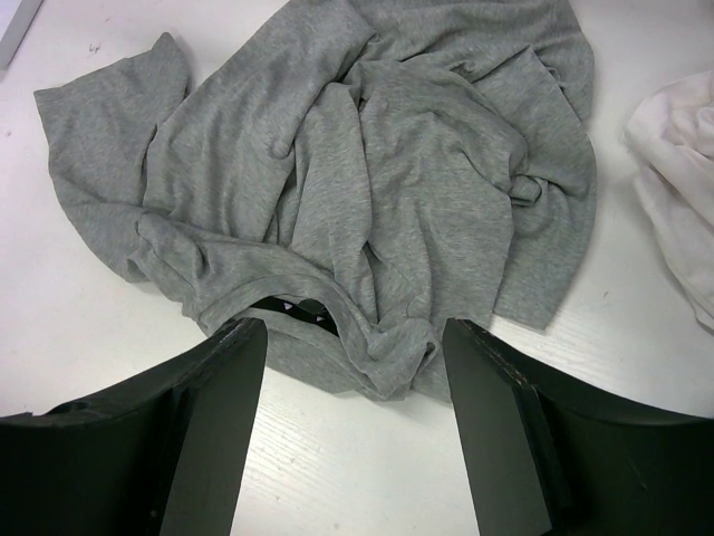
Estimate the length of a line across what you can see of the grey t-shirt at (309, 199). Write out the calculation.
Actual span ≈ 50.0 cm
Endpoints: (58, 199), (594, 199)
Apparent span = 594 − 58 = 536 px
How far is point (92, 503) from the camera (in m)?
0.058
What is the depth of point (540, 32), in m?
0.361
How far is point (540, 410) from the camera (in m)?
0.072
